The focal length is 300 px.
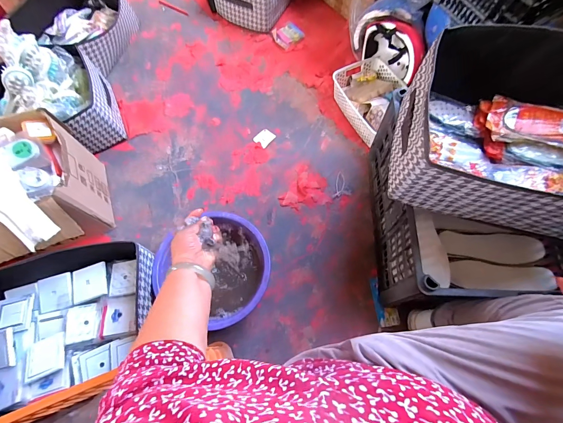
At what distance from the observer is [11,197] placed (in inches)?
25.24

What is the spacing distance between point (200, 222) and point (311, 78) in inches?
32.76

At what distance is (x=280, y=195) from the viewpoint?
3.066ft

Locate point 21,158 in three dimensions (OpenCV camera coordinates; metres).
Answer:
(-0.610, -0.125, 0.695)

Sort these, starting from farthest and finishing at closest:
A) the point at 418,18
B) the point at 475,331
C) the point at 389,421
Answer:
1. the point at 418,18
2. the point at 475,331
3. the point at 389,421

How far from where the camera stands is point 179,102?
1108 mm

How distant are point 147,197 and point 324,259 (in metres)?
0.591

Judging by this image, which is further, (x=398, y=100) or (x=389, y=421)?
(x=398, y=100)

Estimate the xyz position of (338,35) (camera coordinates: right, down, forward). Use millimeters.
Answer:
(235, -725, 1225)

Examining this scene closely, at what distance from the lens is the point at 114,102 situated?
109.8cm

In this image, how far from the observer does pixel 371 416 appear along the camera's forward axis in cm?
19.2

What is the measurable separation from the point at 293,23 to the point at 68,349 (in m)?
1.367

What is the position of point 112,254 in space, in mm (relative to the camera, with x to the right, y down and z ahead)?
(-478, 122, 841)

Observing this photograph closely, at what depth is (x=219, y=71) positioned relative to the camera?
116.8cm

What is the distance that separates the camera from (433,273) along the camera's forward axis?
24.09 inches

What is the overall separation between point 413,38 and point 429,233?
2.219ft

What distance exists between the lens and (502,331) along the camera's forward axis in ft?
1.211

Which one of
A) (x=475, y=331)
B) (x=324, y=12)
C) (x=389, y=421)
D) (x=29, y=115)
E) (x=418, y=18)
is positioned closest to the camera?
(x=389, y=421)

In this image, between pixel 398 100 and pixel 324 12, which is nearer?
pixel 398 100

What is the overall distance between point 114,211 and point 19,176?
0.294 meters

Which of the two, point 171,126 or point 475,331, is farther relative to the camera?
point 171,126

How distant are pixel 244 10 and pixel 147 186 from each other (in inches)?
32.48

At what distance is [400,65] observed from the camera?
1.080 meters
